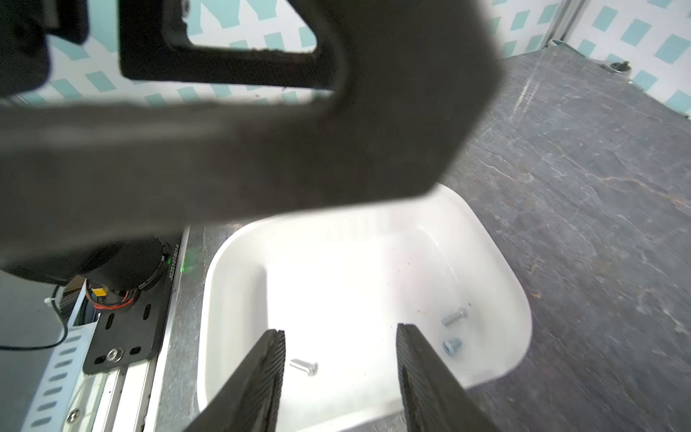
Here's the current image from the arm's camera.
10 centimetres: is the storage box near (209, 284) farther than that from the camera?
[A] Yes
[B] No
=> [A]
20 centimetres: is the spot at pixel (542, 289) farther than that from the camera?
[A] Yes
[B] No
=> [A]
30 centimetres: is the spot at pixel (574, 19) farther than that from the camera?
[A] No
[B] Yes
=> [B]
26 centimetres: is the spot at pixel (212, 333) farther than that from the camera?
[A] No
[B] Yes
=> [A]
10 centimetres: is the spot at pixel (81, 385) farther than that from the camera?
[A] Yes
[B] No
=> [A]
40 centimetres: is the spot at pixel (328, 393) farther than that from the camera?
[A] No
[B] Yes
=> [A]
